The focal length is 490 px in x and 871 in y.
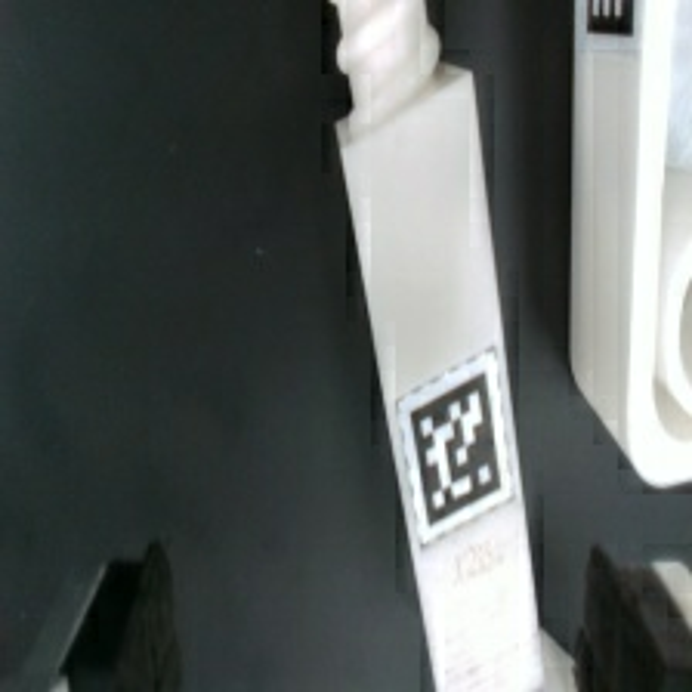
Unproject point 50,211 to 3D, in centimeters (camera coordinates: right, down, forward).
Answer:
(-8.5, -2.0, 13.8)

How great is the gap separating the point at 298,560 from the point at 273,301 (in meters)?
0.05

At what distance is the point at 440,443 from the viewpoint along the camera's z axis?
12.7 centimetres

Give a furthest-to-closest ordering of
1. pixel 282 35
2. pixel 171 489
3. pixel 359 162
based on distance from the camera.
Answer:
pixel 171 489
pixel 282 35
pixel 359 162

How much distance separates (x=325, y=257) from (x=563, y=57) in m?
0.08

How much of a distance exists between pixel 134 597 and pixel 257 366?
7.9 cm

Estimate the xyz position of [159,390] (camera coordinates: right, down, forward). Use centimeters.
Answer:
(-5.9, 0.9, 15.0)

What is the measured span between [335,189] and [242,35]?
3.5 cm

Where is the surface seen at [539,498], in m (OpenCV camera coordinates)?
(0.064, 0.031, 0.167)

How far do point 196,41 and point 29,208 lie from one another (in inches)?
2.15

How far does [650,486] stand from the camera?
0.17 meters

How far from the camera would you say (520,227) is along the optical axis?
149mm

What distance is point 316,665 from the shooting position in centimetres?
17.3

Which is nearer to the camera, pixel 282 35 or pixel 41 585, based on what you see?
pixel 282 35

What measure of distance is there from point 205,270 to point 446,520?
80 mm

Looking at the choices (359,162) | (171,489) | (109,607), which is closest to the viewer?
(109,607)

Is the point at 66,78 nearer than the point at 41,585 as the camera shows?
Yes

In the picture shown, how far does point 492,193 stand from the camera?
0.15 m

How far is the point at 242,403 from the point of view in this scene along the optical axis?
15.3 centimetres

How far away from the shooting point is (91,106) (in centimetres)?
13.4

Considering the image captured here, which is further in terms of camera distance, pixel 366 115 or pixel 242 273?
pixel 242 273

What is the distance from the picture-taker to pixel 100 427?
0.496ft

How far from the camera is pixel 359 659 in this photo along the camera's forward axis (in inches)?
6.83
